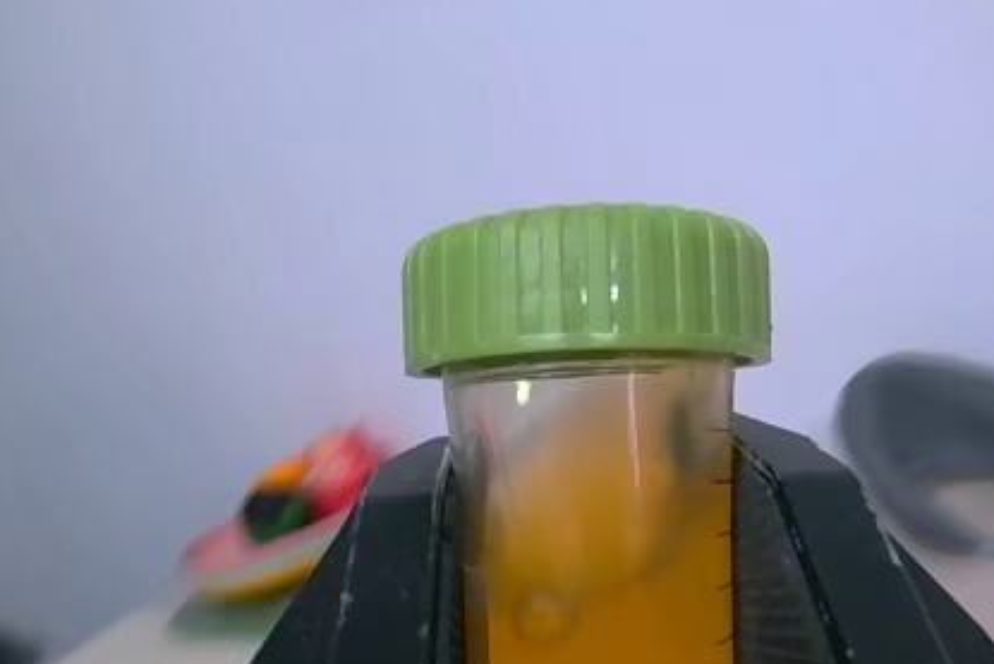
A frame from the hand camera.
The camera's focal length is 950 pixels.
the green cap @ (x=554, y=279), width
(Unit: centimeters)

Just about 1.2 centimeters.

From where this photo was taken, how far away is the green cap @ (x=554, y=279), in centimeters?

7.6 centimeters.

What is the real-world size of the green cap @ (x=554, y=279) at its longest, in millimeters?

33 millimeters end to end.

